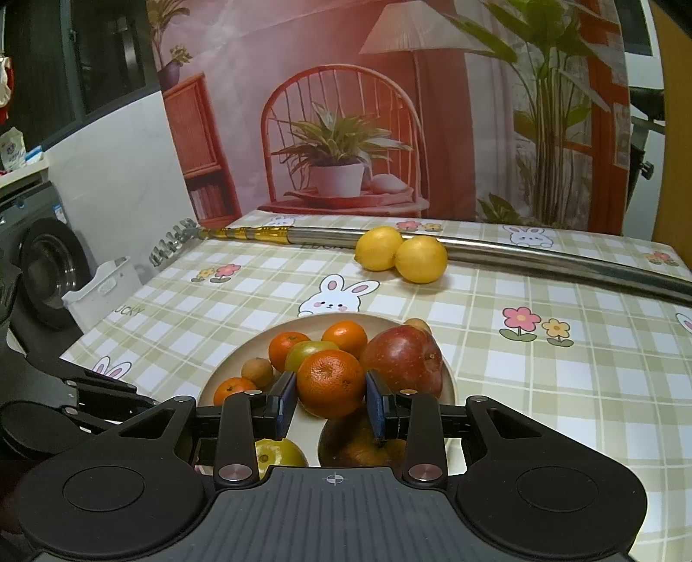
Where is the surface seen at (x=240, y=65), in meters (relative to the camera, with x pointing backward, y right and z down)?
(-0.637, -0.233, -0.603)

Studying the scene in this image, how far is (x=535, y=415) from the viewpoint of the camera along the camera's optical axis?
19.8 cm

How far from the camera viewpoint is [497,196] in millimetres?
632

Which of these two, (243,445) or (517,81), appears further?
(517,81)

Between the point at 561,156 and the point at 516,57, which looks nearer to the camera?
the point at 516,57

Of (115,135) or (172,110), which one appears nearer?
(172,110)

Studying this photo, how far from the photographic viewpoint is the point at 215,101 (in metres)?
0.717

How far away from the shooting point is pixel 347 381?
0.447 feet

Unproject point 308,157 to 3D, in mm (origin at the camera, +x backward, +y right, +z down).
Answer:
(-747, -59, -361)

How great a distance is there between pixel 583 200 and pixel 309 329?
2.192 ft

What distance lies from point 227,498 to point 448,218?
30.12 inches

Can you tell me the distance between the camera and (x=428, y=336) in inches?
8.52

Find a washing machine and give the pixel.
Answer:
(39,260)

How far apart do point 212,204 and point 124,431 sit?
0.980 meters

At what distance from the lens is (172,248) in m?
0.661

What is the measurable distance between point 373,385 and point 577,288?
33.0 centimetres

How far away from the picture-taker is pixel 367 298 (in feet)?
1.192

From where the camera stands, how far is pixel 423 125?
0.606m
